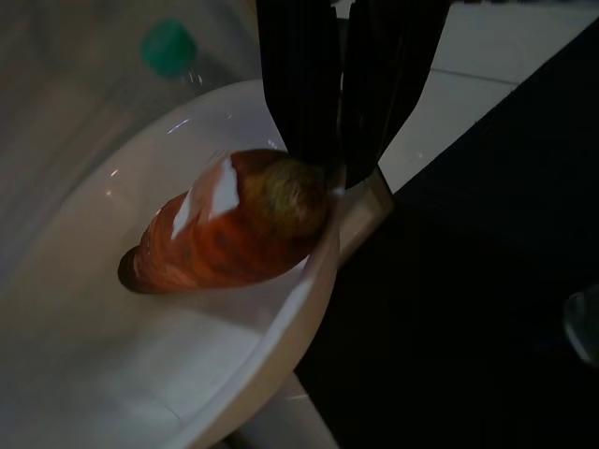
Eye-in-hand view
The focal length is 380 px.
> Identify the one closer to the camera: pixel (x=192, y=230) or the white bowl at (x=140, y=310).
pixel (x=192, y=230)
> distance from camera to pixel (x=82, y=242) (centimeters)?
approximately 18.3cm
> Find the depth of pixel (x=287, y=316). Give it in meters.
approximately 0.073m
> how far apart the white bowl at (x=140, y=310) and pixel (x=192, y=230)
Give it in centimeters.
approximately 10.0cm
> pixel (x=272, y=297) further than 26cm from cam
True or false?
false
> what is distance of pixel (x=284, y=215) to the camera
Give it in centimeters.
approximately 7.4cm
